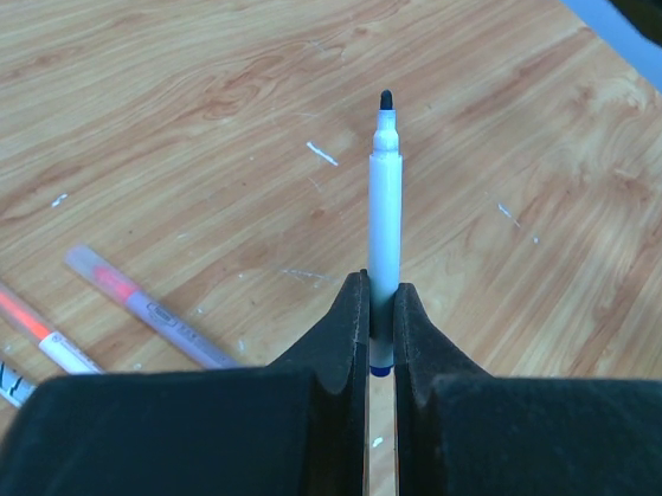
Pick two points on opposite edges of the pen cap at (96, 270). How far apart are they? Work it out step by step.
True size ~ 3.9 cm
Opposite edges: (70, 250), (129, 296)
Size in pixels = sqrt((129 - 70)**2 + (296 - 250)**2) = 75 px
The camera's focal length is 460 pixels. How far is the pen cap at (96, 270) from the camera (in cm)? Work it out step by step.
Distance from the camera = focal length * true size / size in pixels = 460 * 3.9 / 75 = 23.9 cm
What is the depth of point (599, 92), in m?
0.466
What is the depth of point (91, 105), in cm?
28.0
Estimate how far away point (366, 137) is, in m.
0.340
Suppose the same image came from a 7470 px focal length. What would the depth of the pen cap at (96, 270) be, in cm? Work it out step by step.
Distance from the camera = focal length * true size / size in pixels = 7470 * 3.9 / 75 = 388.4 cm
